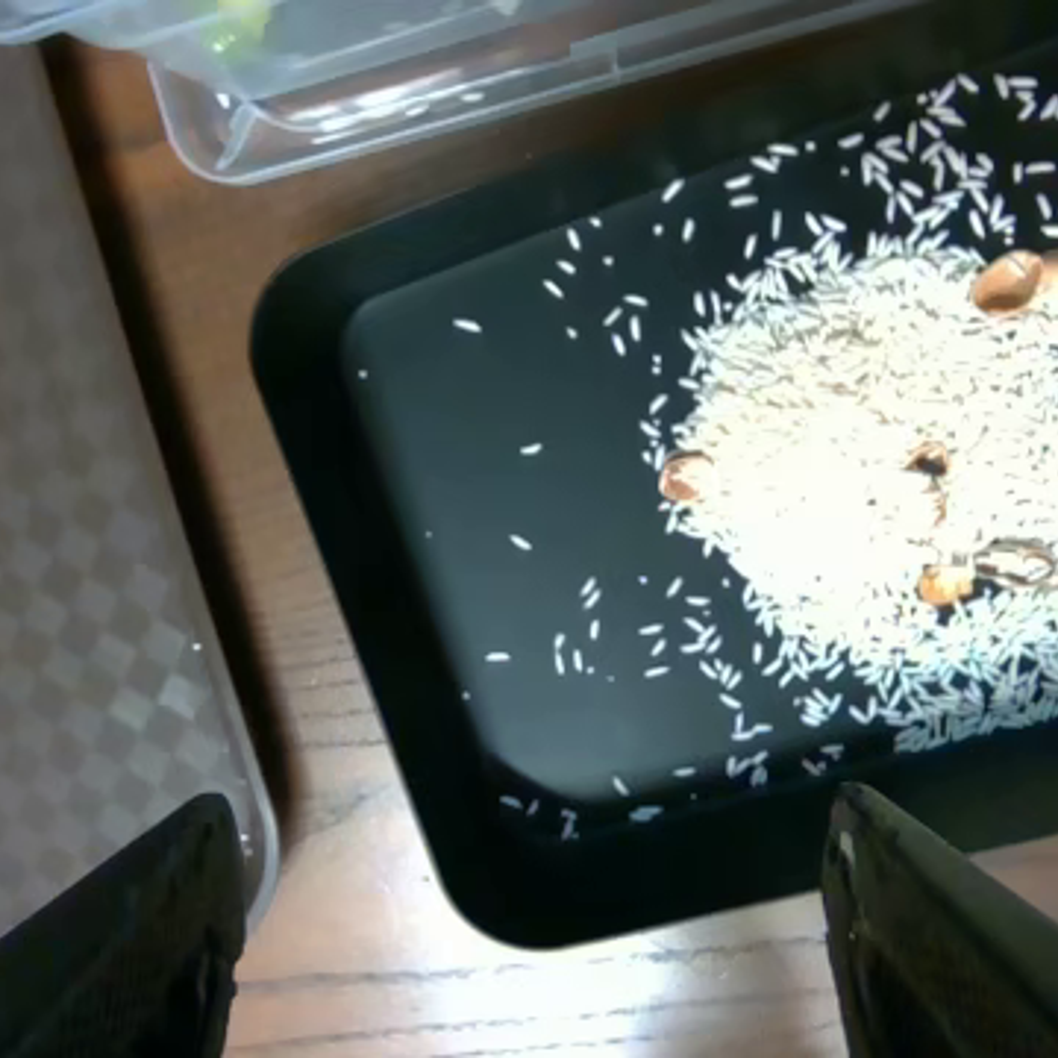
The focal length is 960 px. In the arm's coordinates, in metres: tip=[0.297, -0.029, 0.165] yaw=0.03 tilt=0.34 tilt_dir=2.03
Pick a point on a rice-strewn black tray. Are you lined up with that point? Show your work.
Rice-strewn black tray: pixel (421, 401)
Spot straight below the gripper: (606, 575)
Offset right in the image ≈ -0.053 m
Offset up in the image ≈ 0.048 m
Image right, in the arm's axes = (cos(yaw), sin(yaw)) = (cos(0.03), sin(0.03)) = (1.000, 0.030)
Image up, in the arm's axes = (-sin(yaw), cos(yaw)) = (-0.030, 1.000)
Move = offset right × image right + offset up × image up = -0.053 × (1.000, 0.030) + 0.048 × (-0.030, 1.000) = (-0.054, 0.046) m
Goal = tip + move = (0.297, -0.029) + (-0.054, 0.046) = (0.243, 0.017) m
Distance to move = √((-0.054)² + 0.046²) = 0.071 m
Lined up (within 0.02 m)? 0.071 ≥ 0.02, so no
